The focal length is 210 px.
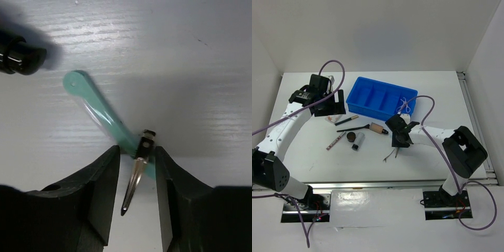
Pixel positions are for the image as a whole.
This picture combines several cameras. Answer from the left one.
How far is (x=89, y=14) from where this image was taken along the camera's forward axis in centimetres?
11.7

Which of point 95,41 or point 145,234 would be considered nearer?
point 95,41

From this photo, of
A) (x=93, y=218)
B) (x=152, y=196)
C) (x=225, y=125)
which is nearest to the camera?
(x=93, y=218)

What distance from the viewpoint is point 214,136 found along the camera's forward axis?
0.449ft

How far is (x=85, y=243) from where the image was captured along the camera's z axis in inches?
3.03

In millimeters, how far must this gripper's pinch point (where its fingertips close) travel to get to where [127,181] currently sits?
30

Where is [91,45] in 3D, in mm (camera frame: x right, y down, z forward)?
(-20, -48, 124)

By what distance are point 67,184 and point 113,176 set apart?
4.9 cm

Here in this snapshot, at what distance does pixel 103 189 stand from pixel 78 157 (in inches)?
2.54

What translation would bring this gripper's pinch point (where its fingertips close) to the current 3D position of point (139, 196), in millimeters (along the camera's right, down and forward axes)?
(3, 39, 18)

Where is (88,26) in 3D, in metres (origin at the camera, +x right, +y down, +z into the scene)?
(-0.021, -0.057, 0.120)

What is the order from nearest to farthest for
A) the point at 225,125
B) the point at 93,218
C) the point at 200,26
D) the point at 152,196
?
the point at 93,218 < the point at 200,26 < the point at 225,125 < the point at 152,196

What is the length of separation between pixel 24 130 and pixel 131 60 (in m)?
0.092

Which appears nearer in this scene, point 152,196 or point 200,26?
point 200,26

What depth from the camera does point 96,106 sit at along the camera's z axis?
13.8cm

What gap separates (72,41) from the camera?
0.408 ft

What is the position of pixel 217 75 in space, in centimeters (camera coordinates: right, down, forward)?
(5.6, -3.1, 12.1)

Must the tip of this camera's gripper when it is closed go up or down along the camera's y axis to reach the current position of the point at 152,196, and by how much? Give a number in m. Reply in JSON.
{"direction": "down", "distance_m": 0.039}

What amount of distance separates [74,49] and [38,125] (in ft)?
0.198

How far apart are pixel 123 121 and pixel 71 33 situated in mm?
62

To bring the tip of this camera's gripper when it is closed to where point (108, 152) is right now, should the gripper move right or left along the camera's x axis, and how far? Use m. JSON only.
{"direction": "left", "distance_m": 0.019}

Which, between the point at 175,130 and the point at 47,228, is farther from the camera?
the point at 175,130

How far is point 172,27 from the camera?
11.4cm

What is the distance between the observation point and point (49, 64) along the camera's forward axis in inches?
5.19

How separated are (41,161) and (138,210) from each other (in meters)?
0.088

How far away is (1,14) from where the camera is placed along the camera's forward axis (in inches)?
4.87

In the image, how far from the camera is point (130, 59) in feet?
0.406
